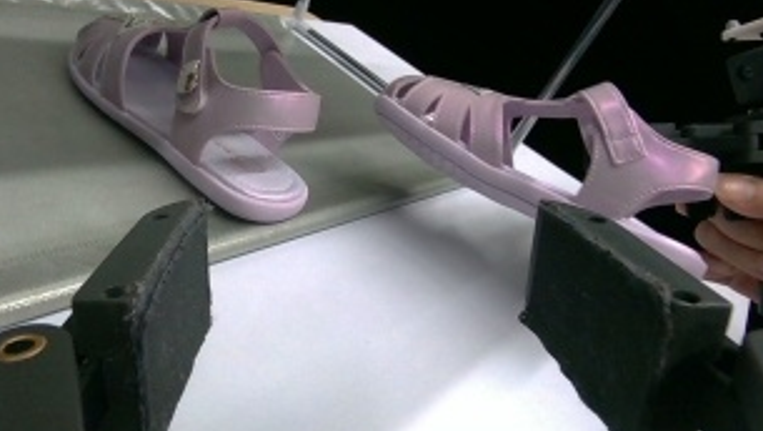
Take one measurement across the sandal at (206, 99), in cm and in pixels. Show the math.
Actual span ≈ 8.2 cm
Endpoints: (162, 154), (264, 30)
Span in the image = √((264 - 162)² + (154 - 30)²) = 161 px
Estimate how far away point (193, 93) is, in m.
0.238
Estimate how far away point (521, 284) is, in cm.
32.3
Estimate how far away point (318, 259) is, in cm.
26.1
